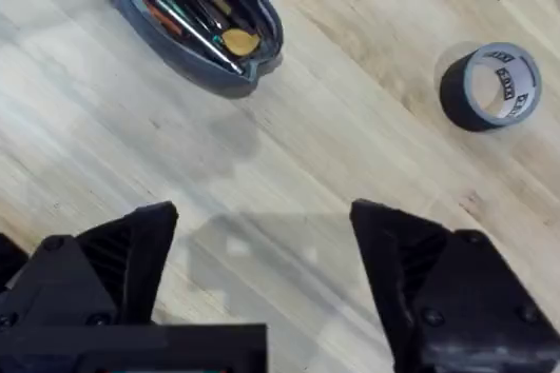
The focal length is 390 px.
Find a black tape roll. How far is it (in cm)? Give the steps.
Location: (501, 56)
Endpoints: (477, 49), (502, 125)
Apparent span = sqrt((502 - 477)^2 + (125 - 49)^2) = 80 px
Physical span ≈ 8.8 cm
Distance = focal length * physical span / apparent span = 390 * 8.8 / 80 = 42.9 cm
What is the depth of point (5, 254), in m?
0.41
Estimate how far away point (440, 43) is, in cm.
47.0
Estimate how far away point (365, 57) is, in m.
0.46
